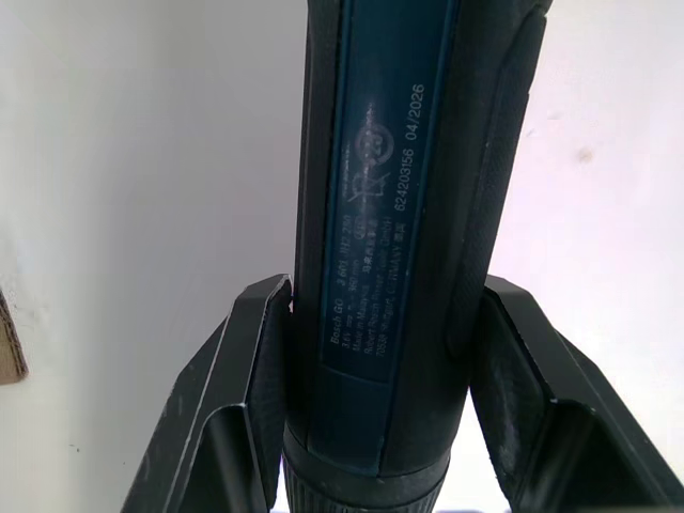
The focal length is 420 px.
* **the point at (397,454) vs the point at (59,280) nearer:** the point at (397,454)
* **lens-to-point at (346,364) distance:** 2.9in
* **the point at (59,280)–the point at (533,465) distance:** 6.0in
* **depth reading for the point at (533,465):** 2.4in
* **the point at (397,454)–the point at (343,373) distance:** 0.8in
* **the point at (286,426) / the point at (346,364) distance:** 0.9in
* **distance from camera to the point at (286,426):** 3.4in
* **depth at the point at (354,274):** 2.7in
